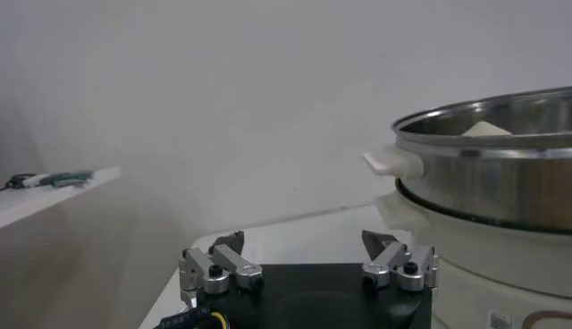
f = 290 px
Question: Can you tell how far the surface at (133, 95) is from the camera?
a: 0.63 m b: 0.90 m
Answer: a: 0.63 m

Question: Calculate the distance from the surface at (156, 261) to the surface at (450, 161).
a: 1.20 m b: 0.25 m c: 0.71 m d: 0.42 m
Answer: c: 0.71 m

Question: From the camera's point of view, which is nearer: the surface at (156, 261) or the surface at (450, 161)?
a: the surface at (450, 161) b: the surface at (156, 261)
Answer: a: the surface at (450, 161)

